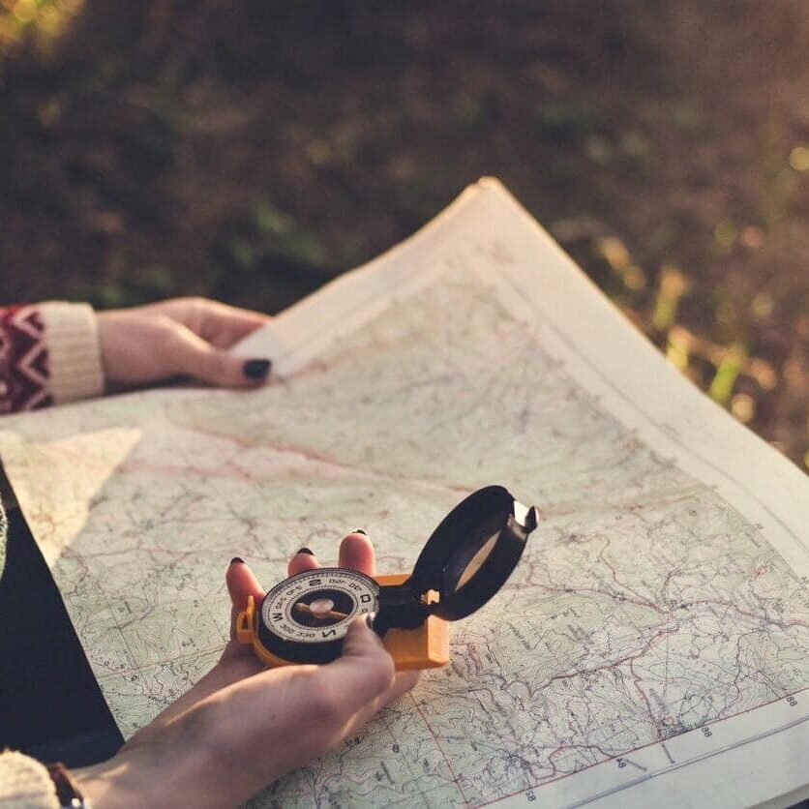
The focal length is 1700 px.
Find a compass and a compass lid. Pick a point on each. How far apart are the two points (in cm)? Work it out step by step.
Compass: at (396, 596), depth ≈ 62.1 cm
Compass lid: at (472, 552), depth ≈ 62.1 cm
Gap in the image plane ≈ 3.2 cm
Depth gap = 62.1 - 62.1 = 0.0 cm
Distance = √(gap in the image plane² + depth gap²) = √(3.2² + 0.0²) = 3.2 cm
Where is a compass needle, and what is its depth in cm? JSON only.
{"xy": [319, 612], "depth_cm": 61.9}
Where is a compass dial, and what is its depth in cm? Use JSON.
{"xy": [314, 613], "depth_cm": 61.9}
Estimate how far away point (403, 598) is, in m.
0.620
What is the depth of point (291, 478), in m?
0.748
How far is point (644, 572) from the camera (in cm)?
66.5
